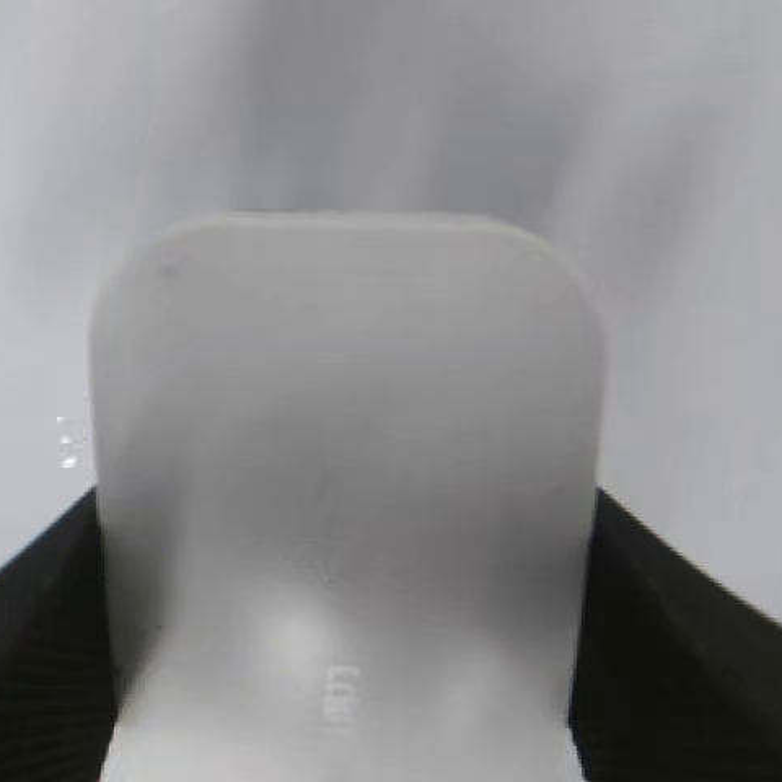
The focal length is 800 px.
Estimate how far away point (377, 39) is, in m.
0.160
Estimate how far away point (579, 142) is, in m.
0.169
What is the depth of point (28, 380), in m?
0.173
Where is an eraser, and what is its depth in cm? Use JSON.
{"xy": [344, 458], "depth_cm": 10.6}
